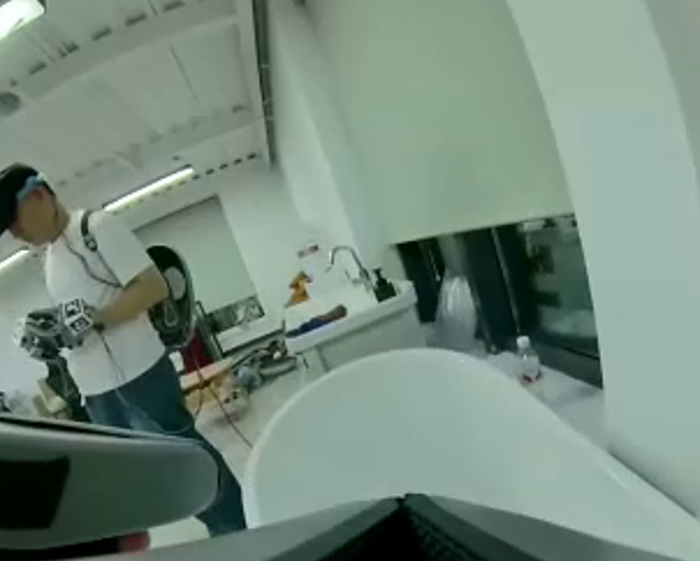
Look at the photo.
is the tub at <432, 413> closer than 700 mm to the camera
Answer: Nope.
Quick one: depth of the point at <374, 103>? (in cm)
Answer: About 144.0 cm.
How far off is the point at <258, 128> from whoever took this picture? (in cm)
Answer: About 410.7 cm.
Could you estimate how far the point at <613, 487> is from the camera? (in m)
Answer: About 0.430 m.
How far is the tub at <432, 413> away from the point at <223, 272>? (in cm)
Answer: About 502.1 cm.
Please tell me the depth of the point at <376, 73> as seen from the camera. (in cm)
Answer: About 132.3 cm.
